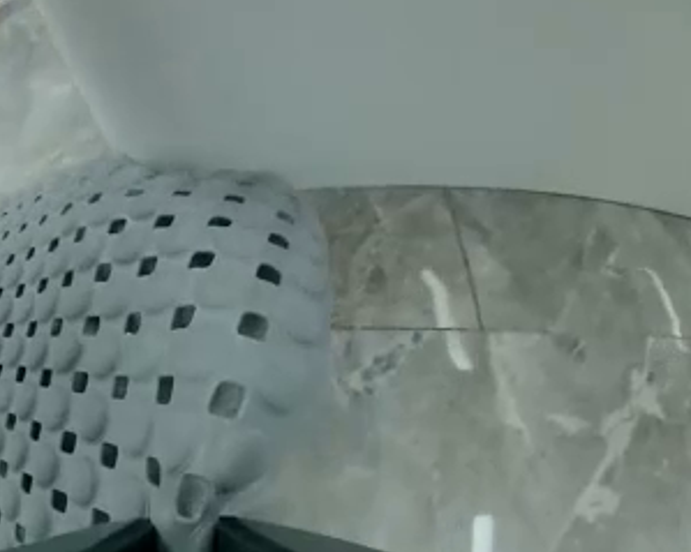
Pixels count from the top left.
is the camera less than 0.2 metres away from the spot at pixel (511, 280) No.
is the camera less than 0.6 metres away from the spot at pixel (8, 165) Yes.
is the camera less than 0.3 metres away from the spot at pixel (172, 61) Yes.
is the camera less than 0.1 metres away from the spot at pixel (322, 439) No.
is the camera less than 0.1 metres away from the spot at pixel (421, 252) No.
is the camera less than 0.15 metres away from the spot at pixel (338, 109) No.
